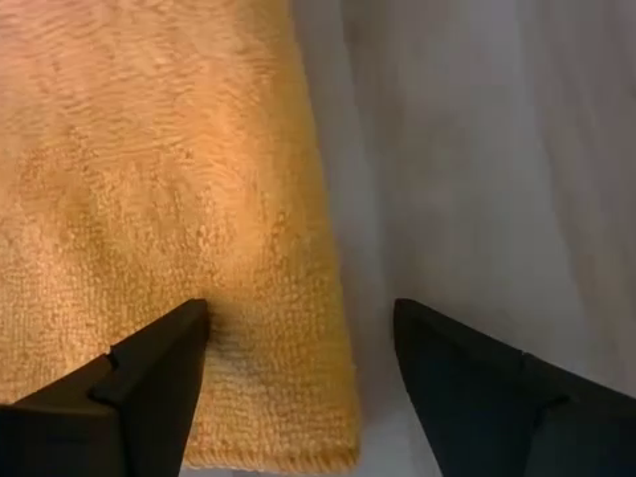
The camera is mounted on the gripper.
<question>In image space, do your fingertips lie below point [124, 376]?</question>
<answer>no</answer>
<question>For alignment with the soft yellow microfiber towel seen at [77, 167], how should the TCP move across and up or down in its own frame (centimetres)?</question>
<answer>left by 5.8 centimetres / up by 3.6 centimetres</answer>
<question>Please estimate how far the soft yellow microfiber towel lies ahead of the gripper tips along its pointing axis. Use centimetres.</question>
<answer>1.5 centimetres</answer>
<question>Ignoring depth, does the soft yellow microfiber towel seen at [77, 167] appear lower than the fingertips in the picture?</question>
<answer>no</answer>
